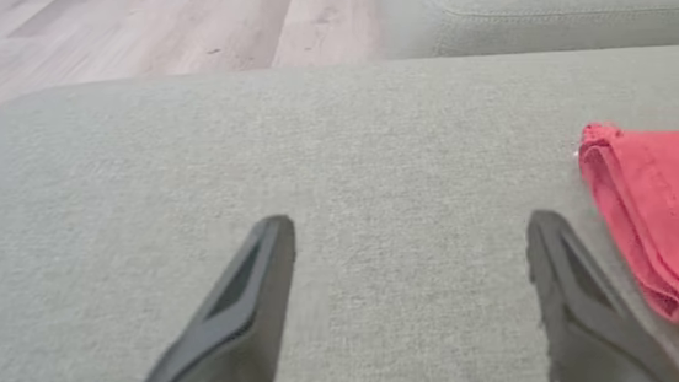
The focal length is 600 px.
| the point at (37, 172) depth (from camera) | 365 millimetres. |
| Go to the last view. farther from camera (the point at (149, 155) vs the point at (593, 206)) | The point at (149, 155). |
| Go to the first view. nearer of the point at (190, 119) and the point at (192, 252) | The point at (192, 252). |
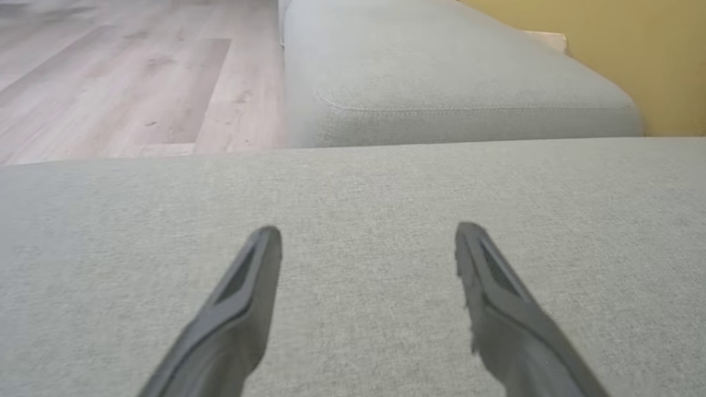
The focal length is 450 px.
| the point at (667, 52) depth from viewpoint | 707 millimetres. |
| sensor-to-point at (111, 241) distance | 298 millimetres. |
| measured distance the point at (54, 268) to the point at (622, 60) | 912 millimetres. |
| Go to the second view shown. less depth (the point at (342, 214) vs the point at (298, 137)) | The point at (342, 214). |
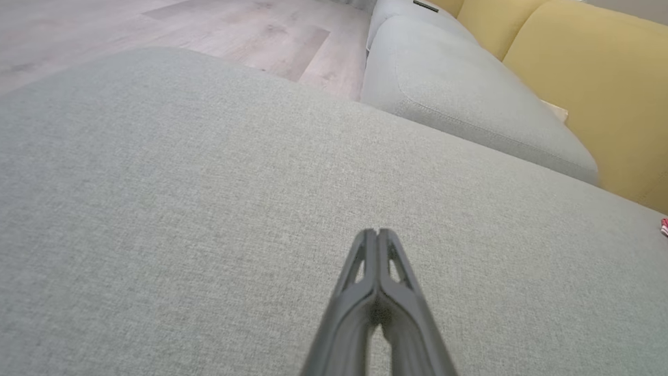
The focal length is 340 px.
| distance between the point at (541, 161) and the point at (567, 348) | 596 millimetres. |
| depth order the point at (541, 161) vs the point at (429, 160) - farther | The point at (541, 161). |
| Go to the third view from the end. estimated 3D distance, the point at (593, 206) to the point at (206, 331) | 238 millimetres. |
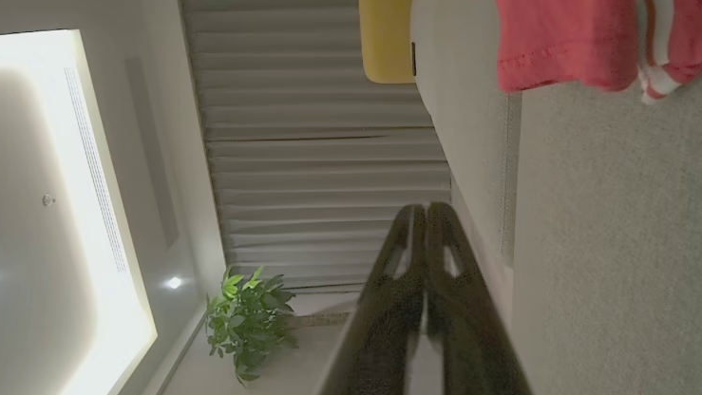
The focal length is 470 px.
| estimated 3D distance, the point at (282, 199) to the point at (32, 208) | 1861 millimetres. |
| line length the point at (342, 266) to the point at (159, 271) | 1551 millimetres. |
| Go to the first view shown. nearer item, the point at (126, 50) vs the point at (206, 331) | The point at (206, 331). |
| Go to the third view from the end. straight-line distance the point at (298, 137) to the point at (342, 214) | 421 millimetres. |
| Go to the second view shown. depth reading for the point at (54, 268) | 274 millimetres. |
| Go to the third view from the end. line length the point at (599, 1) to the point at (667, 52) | 221 millimetres. |
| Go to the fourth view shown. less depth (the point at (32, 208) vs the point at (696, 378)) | The point at (696, 378). |
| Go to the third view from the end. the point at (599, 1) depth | 864 millimetres. |
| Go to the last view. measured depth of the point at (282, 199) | 4355 millimetres. |
